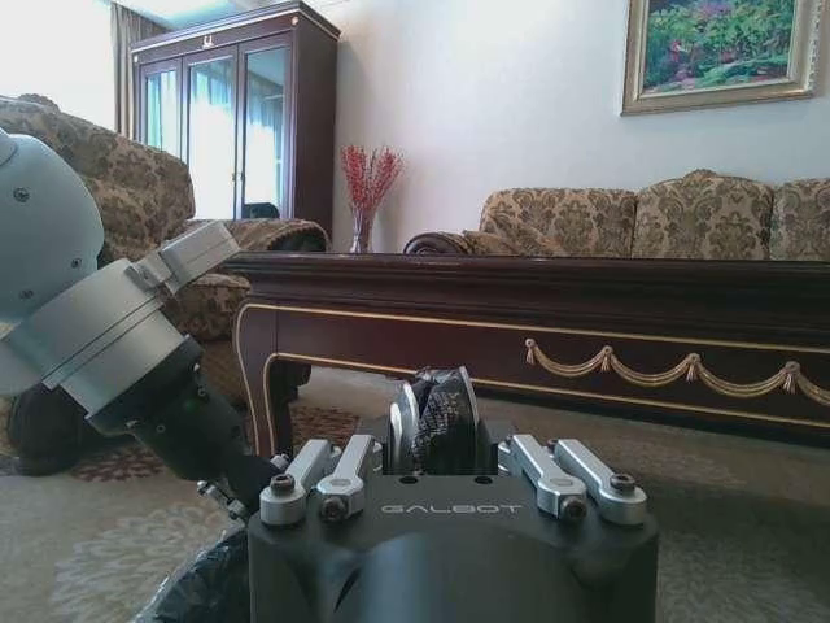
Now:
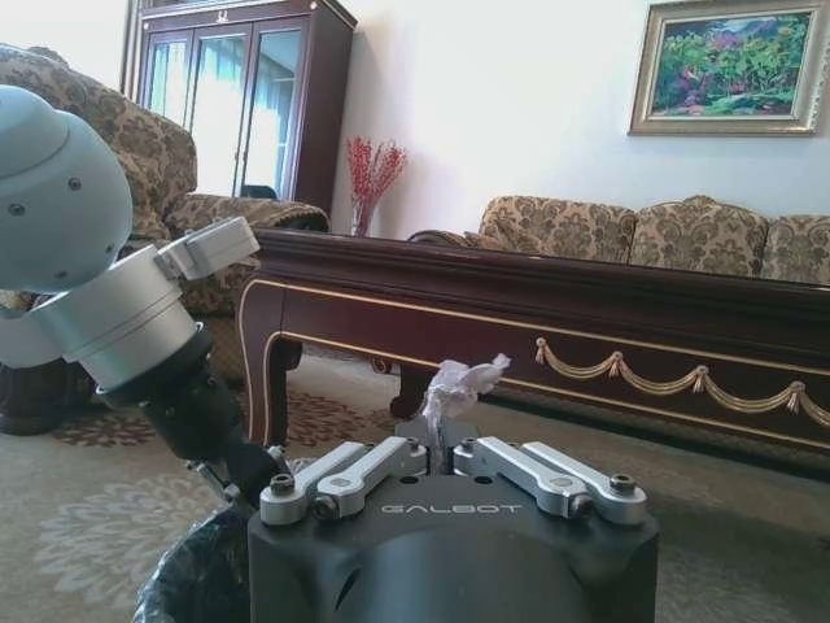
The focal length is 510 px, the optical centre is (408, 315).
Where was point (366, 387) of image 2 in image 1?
[380, 397]
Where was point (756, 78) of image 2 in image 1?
[747, 44]
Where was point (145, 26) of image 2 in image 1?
[135, 59]
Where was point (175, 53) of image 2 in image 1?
[167, 83]
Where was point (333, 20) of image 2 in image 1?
[316, 32]
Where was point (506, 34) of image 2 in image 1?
[489, 27]
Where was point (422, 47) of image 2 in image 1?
[406, 50]
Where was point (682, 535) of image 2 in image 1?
[701, 522]
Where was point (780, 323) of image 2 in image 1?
[767, 304]
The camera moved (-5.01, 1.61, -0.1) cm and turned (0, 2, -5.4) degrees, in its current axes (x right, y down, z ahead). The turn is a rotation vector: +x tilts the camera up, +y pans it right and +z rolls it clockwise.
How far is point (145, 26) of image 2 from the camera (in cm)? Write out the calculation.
Match in image 1: (135, 59)
Lens distortion: small
With the camera's turn undone = (135, 59) rotated by (0, -2, 5.4) degrees = (138, 28)
Disparity in x = 138 − 145 = -7 px, too small to triangulate
Estimated depth ≈ 355.7 cm
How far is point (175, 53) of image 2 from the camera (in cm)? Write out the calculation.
Match in image 1: (167, 83)
Lens distortion: small
With the camera's turn undone = (167, 83) rotated by (0, -2, 5.4) degrees = (168, 56)
Disparity in x = 168 − 175 = -7 px, too small to triangulate
Estimated depth ≈ 346.0 cm
